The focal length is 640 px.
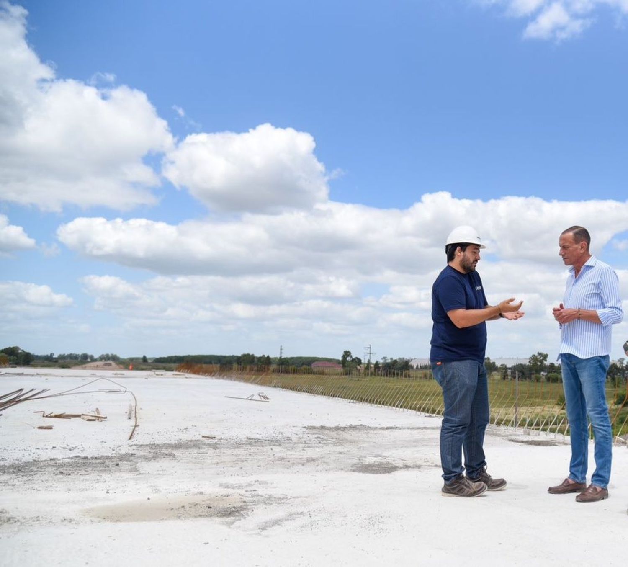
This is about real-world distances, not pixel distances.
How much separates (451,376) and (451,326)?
32 cm

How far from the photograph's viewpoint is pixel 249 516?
11.5 feet

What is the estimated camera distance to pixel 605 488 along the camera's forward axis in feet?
13.1

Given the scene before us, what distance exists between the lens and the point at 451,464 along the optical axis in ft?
13.3

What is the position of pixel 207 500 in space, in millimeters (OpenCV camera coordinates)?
(-661, 1350, 3961)

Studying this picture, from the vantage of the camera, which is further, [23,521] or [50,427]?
[50,427]

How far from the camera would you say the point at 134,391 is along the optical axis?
1744 centimetres

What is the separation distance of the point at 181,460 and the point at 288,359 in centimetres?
6167

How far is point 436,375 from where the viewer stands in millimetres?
4312

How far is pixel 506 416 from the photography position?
396 inches

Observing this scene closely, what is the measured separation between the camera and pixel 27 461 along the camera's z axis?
5.60 meters

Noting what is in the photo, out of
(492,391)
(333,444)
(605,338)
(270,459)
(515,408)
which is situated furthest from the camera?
(492,391)

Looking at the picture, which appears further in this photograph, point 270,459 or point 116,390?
point 116,390

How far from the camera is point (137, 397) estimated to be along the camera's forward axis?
14836mm

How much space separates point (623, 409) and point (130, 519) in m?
11.8

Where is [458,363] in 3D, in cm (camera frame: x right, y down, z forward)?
(94, 52, 412)

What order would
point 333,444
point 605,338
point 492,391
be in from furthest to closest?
1. point 492,391
2. point 333,444
3. point 605,338

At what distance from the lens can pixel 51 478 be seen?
4.79 m

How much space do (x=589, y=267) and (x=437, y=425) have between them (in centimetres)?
592

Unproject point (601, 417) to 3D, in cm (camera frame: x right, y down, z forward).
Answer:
(184, 86, 407)

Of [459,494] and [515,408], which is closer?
[459,494]

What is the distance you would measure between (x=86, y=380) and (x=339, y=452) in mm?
22189

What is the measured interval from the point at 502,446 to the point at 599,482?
3.11 metres
